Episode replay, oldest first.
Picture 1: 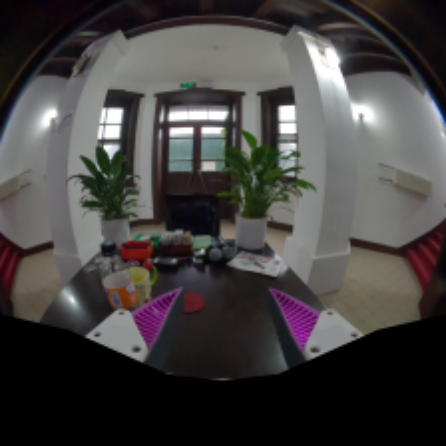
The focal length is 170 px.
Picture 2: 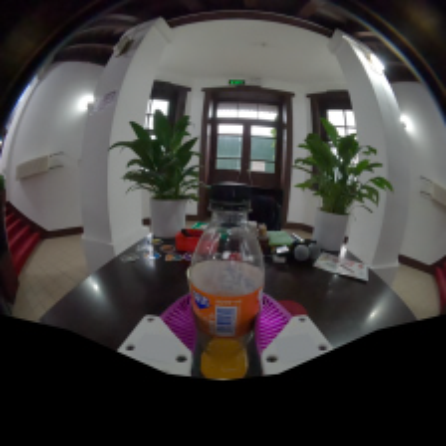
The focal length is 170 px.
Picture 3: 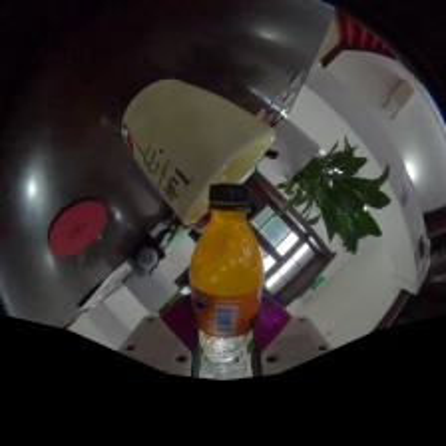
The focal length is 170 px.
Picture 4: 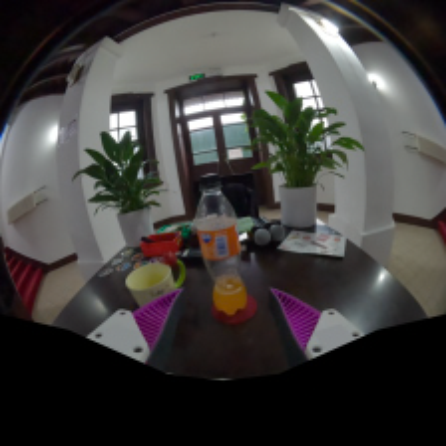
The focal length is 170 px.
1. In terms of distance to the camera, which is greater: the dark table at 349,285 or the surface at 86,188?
the surface at 86,188
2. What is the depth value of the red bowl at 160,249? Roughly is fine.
about 2 ft
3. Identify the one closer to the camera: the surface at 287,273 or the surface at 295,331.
the surface at 295,331
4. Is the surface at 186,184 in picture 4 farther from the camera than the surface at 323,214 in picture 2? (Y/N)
Y
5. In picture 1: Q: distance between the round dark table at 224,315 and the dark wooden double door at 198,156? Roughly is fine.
about 12 ft
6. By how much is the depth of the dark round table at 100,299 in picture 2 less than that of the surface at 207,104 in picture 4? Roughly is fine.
10 ft
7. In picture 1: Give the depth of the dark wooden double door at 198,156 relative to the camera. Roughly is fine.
about 12 ft
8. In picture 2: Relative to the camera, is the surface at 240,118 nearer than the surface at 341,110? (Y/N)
N
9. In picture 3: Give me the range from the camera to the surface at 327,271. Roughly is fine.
about 11 ft
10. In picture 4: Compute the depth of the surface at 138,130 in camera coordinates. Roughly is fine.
about 10 ft
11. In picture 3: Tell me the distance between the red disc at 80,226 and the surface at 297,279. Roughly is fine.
about 13 ft
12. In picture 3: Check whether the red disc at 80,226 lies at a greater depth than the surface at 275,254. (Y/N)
N
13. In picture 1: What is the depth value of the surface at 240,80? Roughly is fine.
about 9 ft
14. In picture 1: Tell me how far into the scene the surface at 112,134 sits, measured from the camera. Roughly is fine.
about 9 ft
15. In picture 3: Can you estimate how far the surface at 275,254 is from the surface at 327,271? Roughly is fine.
about 4 ft
